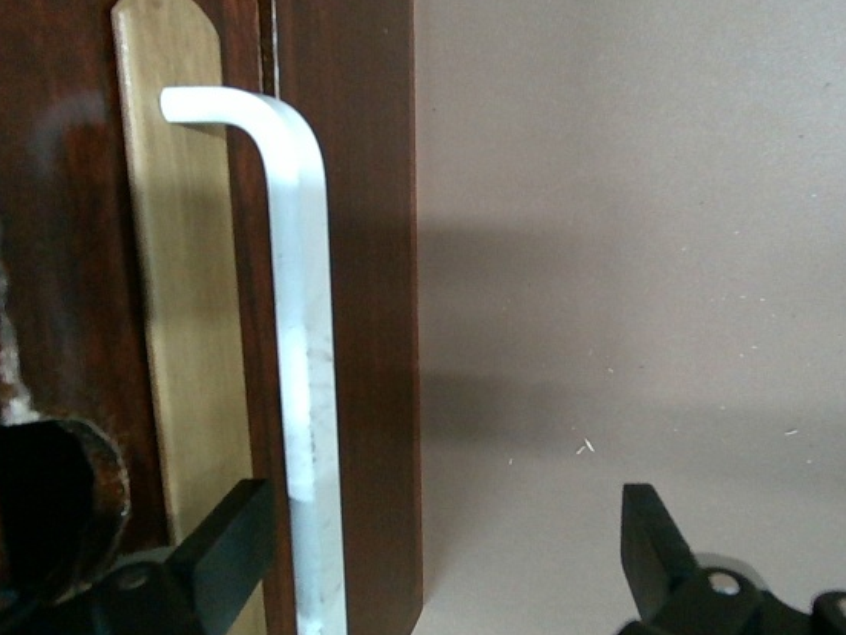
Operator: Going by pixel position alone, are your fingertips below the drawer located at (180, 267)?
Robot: yes
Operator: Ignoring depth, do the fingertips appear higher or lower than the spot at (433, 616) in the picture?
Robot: higher
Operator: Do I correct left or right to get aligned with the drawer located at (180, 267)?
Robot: left
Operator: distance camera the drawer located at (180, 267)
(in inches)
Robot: roughly 5.3 in
